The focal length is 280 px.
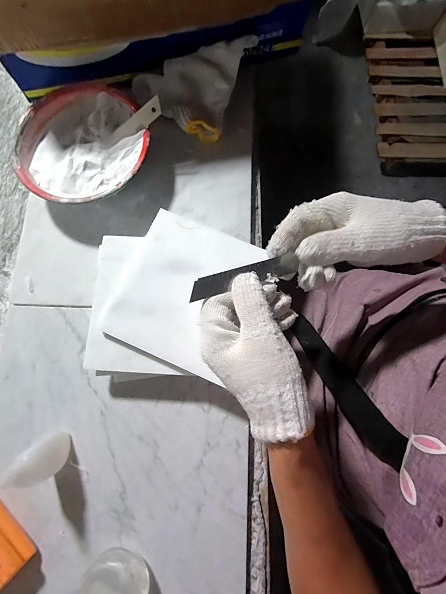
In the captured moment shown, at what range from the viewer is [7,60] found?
352 millimetres

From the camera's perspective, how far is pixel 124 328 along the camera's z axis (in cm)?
29.1

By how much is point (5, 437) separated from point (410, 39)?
1931 mm

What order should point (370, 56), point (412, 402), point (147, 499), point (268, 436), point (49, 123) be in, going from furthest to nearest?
point (370, 56) → point (49, 123) → point (147, 499) → point (412, 402) → point (268, 436)

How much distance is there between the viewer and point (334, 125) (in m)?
1.274

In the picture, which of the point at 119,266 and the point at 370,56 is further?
the point at 370,56

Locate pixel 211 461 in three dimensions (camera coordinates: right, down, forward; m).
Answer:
(-0.013, 0.182, 0.310)

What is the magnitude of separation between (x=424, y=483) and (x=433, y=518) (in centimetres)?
2.2

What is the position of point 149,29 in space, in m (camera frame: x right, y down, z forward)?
(-0.090, -0.328, 0.343)

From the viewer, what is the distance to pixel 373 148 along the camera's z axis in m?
1.230

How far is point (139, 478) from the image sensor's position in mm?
310

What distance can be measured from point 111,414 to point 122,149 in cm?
32.2

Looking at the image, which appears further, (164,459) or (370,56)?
(370,56)

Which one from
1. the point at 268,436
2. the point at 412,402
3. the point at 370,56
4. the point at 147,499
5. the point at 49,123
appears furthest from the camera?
the point at 370,56

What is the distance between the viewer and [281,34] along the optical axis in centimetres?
38.8

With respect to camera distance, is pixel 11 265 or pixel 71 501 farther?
pixel 11 265

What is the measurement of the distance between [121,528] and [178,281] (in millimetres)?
269

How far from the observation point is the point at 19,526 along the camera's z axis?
295mm

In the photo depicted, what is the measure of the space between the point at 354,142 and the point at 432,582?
4.843ft

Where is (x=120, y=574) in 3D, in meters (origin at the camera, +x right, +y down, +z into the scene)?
(-0.098, 0.265, 0.267)

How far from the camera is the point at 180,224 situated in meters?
0.318

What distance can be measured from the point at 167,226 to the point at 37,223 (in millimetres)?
189

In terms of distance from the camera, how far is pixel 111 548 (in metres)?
0.289
